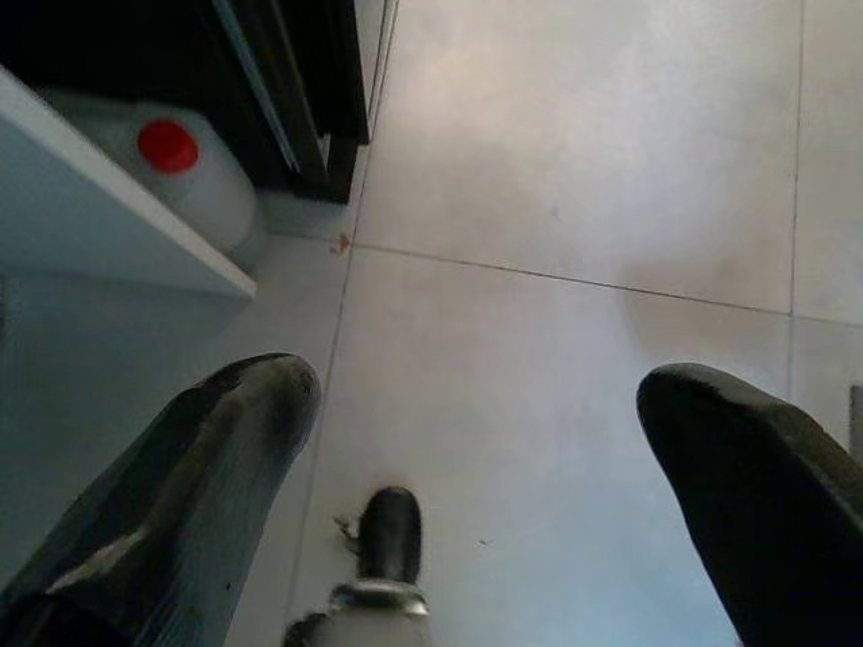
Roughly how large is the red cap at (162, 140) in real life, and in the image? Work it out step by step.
Actual size ~ 4.7 cm
Endpoints: (147, 125), (189, 167)
Size in pixels = sqrt((189 - 147)**2 + (167 - 125)**2) = 59 px
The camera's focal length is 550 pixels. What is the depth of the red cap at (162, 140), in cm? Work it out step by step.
Depth = focal length * actual size / size in pixels = 550 * 4.7 / 59 = 43.8 cm
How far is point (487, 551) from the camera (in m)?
0.653
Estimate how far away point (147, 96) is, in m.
0.469
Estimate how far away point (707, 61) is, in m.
0.779
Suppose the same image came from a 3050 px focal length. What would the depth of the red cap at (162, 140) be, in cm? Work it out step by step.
Depth = focal length * actual size / size in pixels = 3050 * 4.7 / 59 = 243.0 cm
